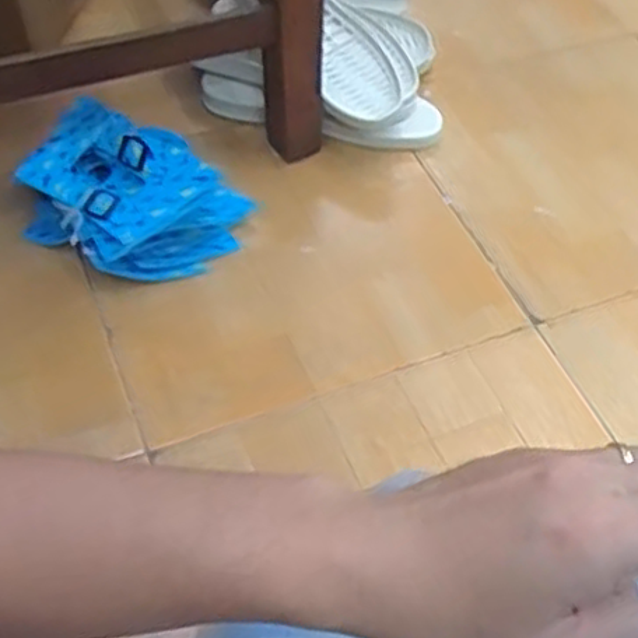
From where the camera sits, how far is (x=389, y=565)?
0.261 metres

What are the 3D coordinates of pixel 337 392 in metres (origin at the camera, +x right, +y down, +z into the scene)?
(0.018, 0.070, 0.813)

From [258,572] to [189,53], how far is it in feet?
2.233

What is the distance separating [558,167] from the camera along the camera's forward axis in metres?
1.020

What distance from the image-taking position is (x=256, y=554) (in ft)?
0.874

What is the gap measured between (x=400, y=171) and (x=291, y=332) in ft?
0.873

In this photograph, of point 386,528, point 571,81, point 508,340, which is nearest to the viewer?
point 386,528

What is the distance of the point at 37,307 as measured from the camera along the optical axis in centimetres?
83.9

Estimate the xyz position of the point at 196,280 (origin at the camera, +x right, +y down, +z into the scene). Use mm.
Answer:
(-128, -40, 905)

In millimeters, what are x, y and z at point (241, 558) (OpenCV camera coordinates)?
(-24, 74, 265)

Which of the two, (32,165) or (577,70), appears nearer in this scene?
(32,165)

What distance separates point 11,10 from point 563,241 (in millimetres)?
688

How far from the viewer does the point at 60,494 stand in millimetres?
283

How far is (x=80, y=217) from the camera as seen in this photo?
85.0 cm

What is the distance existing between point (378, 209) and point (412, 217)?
4.0 centimetres

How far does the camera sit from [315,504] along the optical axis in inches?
11.11

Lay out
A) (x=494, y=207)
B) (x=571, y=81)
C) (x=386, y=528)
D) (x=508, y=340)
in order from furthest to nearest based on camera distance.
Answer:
(x=571, y=81) > (x=494, y=207) > (x=508, y=340) > (x=386, y=528)

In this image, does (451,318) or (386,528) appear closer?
(386,528)

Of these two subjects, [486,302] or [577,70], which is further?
[577,70]

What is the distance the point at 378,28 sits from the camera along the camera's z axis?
1.071 meters

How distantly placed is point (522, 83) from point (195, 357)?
1.972 ft

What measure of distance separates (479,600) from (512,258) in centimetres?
70.8

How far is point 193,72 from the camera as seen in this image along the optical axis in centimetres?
104.2
